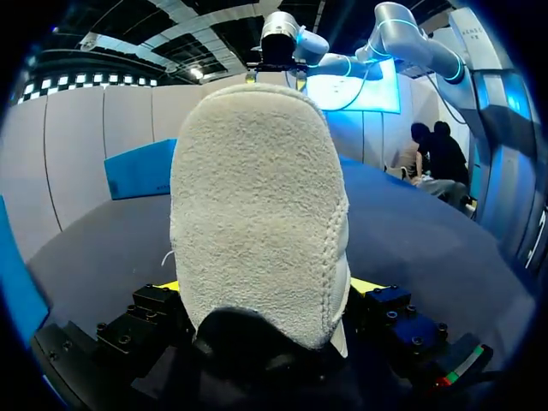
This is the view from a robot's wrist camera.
the spot at column 381, row 145 camera distance	68.9 inches
3D dist the spot at column 126, row 267 to the spot at column 332, row 106	84.2 inches
the spot at column 126, row 267 depth estimate	5.9 inches
camera range to the spot at column 236, row 251	1.8 inches
depth reading for the spot at column 374, row 153	72.9 inches
distance between the spot at column 381, row 145 and the spot at column 145, row 290	90.2 inches
3D distance between the spot at column 236, row 251 and the spot at column 374, row 153	90.0 inches
lens-to-spot at column 150, row 157 distance	15.0 inches
